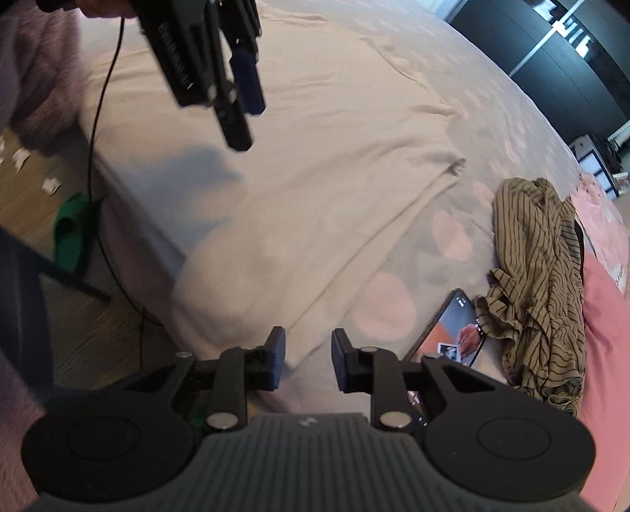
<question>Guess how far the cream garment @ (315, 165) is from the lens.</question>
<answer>30.3cm</answer>
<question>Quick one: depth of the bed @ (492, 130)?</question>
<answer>56.3cm</answer>
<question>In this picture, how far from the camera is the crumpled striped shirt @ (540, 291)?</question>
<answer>33.2cm</answer>
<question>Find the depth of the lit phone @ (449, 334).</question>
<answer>27.9cm</answer>
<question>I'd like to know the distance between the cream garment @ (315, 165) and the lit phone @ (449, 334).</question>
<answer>22.9cm</answer>
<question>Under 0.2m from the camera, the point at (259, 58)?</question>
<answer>nope</answer>
